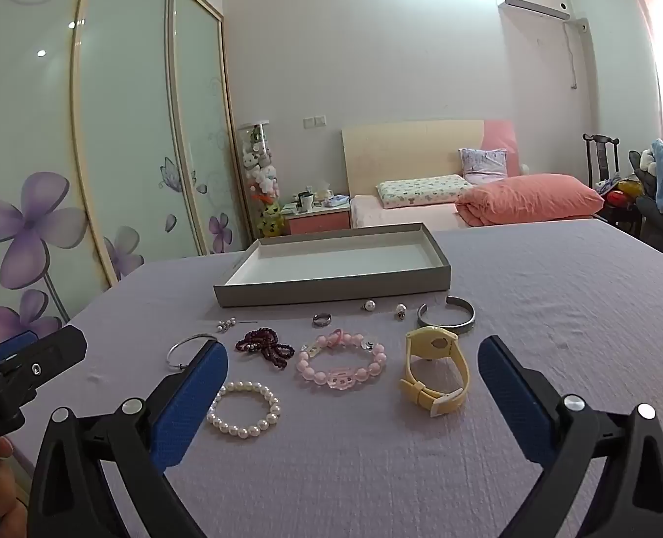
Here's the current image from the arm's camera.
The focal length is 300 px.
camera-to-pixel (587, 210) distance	1052 mm.
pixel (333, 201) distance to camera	2185 mm.
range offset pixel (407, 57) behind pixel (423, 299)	1559 mm.
